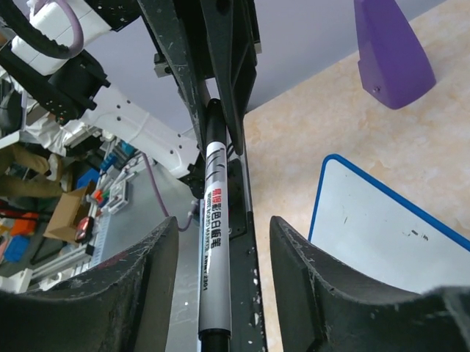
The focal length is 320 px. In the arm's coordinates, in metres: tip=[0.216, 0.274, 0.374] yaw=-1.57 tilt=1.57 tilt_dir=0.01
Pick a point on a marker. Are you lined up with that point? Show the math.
Marker: pixel (216, 221)
Spot straight below the gripper: (225, 221)
Gap right in the picture ≈ 0.008 m, after correcting for the viewing angle (in raw pixels, the point is left of the landing spot)
Gap up in the picture ≈ -0.012 m
Picture right, in the arm's axes = (cos(yaw), sin(yaw)) = (cos(-1.57), sin(-1.57)) = (0.001, -1.000)
Picture up, in the arm's axes = (-sin(yaw), cos(yaw)) = (1.000, 0.001)
Move = gap right · picture right + gap up · picture up = 0.008 · (0.001, -1.000) + (-0.012) · (1.000, 0.001) = (-0.012, -0.008) m
New position = tip + move = (0.216, 0.274) + (-0.012, -0.008) = (0.204, 0.266) m
Length of the move = √((-0.012)² + (-0.008)²) = 0.014 m
Lined up (within 0.02 m)? 0.014 < 0.02, so yes
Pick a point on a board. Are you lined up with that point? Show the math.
Board: pixel (392, 235)
Spot straight below the gripper: (225, 221)
Gap right in the picture ≈ 0.058 m
Gap up in the picture ≈ 0.072 m, after correcting for the viewing angle (in raw pixels, the point is below the landing spot)
Picture right, in the arm's axes = (cos(yaw), sin(yaw)) = (cos(-1.57), sin(-1.57)) = (0.001, -1.000)
Picture up, in the arm's axes = (-sin(yaw), cos(yaw)) = (1.000, 0.001)
Move = gap right · picture right + gap up · picture up = 0.058 · (0.001, -1.000) + 0.072 · (1.000, 0.001) = (0.072, -0.058) m
New position = tip + move = (0.216, 0.274) + (0.072, -0.058) = (0.288, 0.216) m
Length of the move = √(0.072² + (-0.058)²) = 0.092 m
Lined up (within 0.02 m)? 0.092 ≥ 0.02, so no
